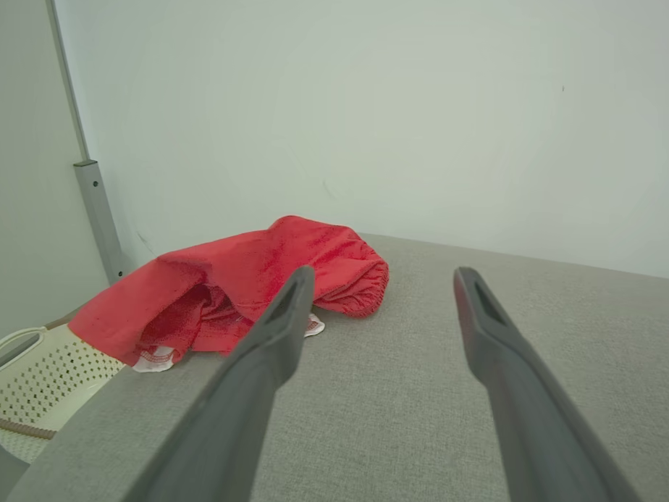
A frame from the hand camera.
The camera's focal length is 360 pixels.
> Can you tell me whether the point at (x=155, y=217) or the point at (x=237, y=415) is closer to the camera?
Options: the point at (x=155, y=217) | the point at (x=237, y=415)
the point at (x=237, y=415)
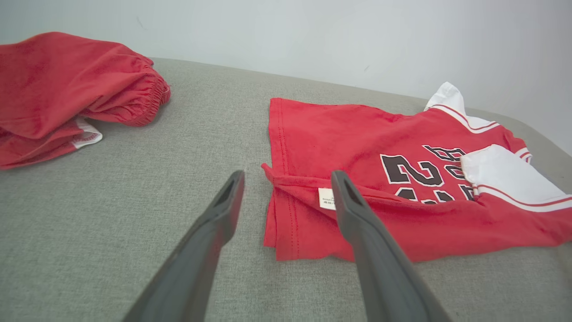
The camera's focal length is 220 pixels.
> Can you tell me whether the point at (x=78, y=275) or the point at (x=520, y=231) is closer to the camera?
Options: the point at (x=78, y=275) | the point at (x=520, y=231)
the point at (x=78, y=275)
